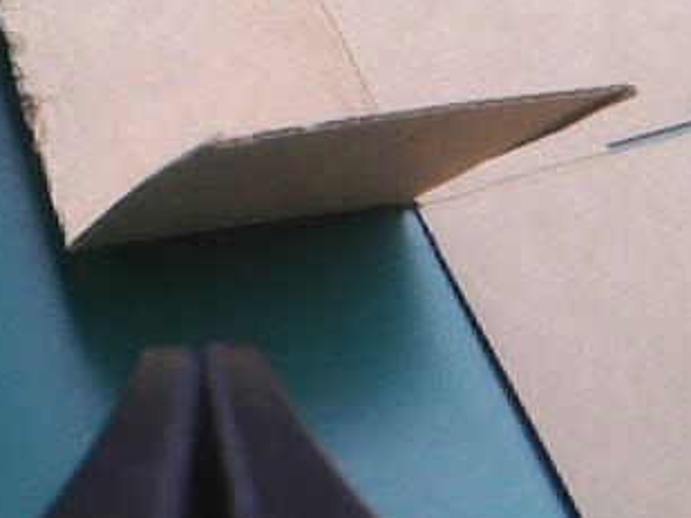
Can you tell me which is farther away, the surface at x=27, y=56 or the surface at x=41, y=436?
surface at x=27, y=56
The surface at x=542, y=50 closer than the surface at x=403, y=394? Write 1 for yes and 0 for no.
0
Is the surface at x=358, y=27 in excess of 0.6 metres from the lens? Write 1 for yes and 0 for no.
0
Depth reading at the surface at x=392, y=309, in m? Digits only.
0.273
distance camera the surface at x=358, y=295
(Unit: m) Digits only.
0.273
